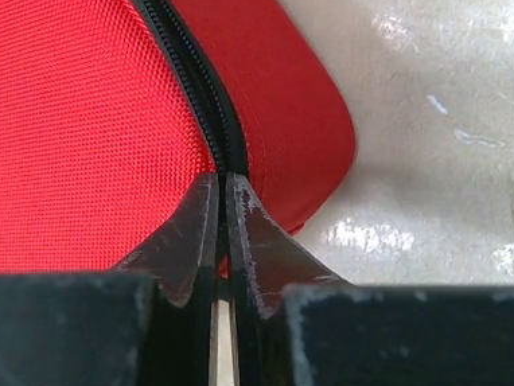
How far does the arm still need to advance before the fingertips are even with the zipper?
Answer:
About 15 millimetres along the axis.
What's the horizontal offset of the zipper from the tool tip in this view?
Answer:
Roughly 5 millimetres left.
